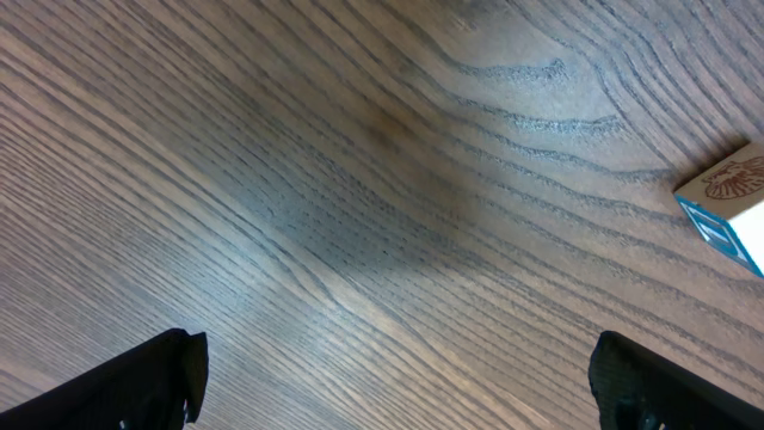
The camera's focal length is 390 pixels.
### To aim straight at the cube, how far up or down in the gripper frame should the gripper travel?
Roughly 2.0 centimeters up.

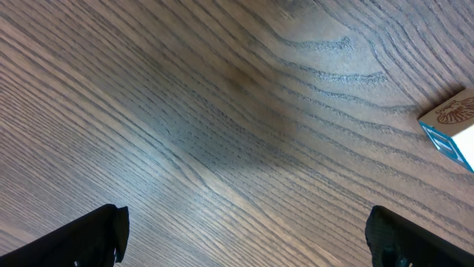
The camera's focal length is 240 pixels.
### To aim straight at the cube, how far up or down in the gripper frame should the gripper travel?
Roughly 2.0 centimeters up.

